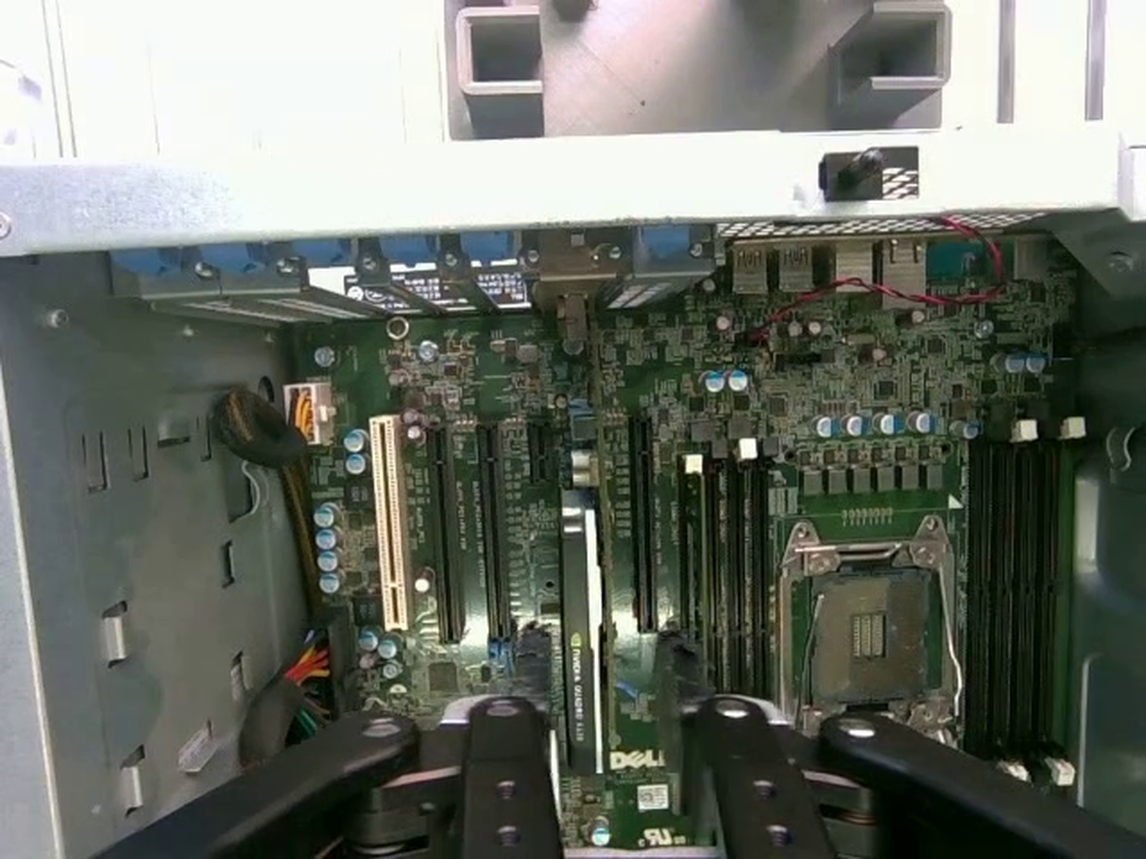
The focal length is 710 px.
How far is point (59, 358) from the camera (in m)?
0.16
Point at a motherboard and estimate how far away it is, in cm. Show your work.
Pixel: (758, 482)
Endpoints: (328, 604), (1069, 485)
Apparent size = sqrt((1069 - 328)**2 + (604 - 485)**2) = 750 px
Real size ~ 31.6 cm
Depth = focal length * real size / apparent size = 710 * 31.6 / 750 = 29.9 cm
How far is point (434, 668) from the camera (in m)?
0.30
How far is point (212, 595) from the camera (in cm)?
22.0
